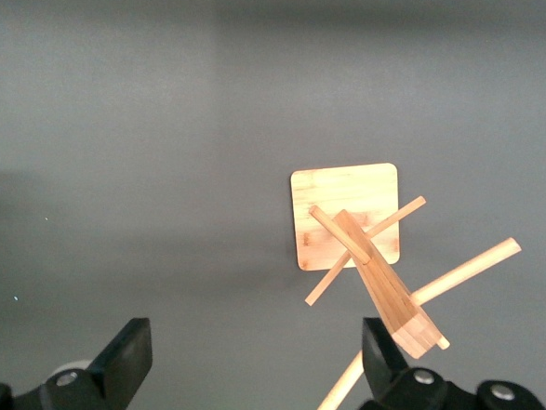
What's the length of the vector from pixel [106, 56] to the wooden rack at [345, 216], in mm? That's roughly 432 millimetres.
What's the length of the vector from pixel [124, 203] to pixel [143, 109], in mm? That's roughly 153 millimetres.
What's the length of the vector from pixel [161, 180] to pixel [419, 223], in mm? That's roughly 415 millimetres.
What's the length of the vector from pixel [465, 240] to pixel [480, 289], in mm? That's roughly 89 millimetres.
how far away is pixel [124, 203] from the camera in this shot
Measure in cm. 57.9 centimetres, roughly.
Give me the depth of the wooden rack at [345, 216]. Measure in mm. Estimated at 527 millimetres.
